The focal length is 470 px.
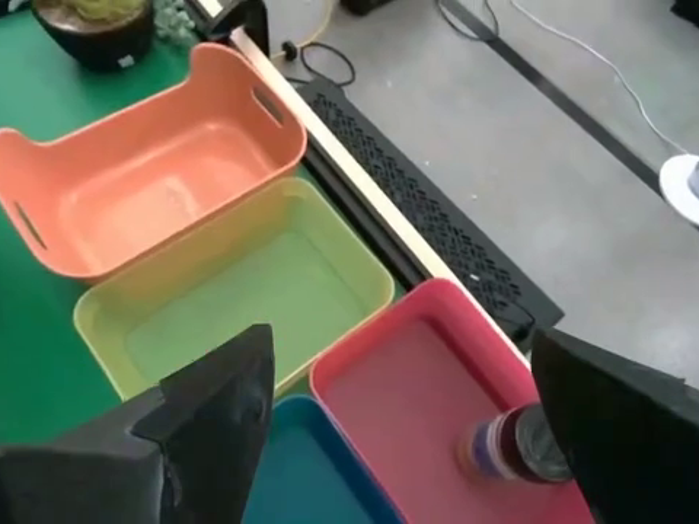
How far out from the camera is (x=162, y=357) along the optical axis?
0.358m

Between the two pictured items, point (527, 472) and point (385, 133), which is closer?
point (527, 472)

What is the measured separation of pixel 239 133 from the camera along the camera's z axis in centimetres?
44.4

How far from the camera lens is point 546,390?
0.098 meters

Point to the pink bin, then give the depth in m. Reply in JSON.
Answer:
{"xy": [399, 364], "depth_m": 0.374}

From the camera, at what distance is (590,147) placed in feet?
5.329

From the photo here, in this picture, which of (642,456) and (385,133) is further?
(385,133)

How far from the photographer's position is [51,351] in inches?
14.01

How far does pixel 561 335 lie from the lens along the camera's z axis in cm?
9.8

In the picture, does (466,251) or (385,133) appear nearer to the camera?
(466,251)

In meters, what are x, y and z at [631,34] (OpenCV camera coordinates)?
(1.186, -0.959, 1.930)

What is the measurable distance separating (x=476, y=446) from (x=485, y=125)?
4.923 ft

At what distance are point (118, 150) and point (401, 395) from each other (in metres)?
0.314

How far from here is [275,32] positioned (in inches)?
68.05

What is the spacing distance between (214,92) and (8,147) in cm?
16.3

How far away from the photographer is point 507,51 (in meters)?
1.803

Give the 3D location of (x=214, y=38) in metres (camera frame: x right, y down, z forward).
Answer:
(-0.134, -0.223, 0.473)

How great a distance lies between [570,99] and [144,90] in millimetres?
1676
